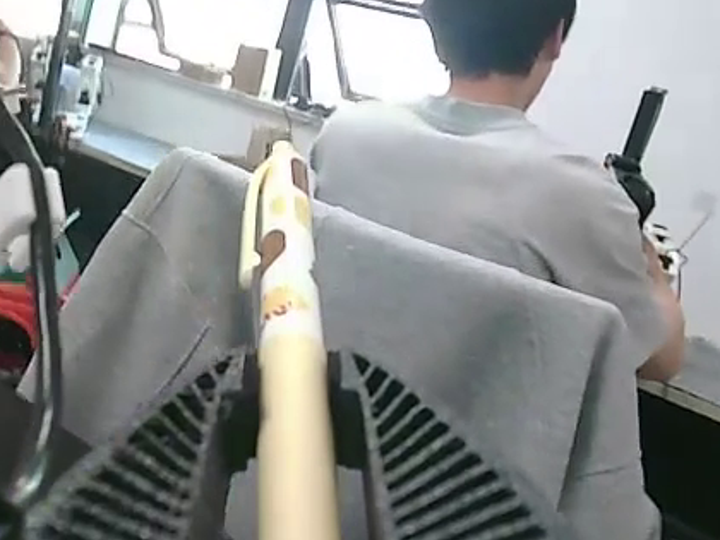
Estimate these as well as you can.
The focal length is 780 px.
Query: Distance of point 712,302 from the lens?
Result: 1.82 m
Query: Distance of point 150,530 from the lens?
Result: 0.09 m
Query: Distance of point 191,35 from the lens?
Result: 2.69 m
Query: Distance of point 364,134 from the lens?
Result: 0.79 m
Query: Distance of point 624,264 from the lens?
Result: 0.73 m
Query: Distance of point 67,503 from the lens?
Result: 0.09 m
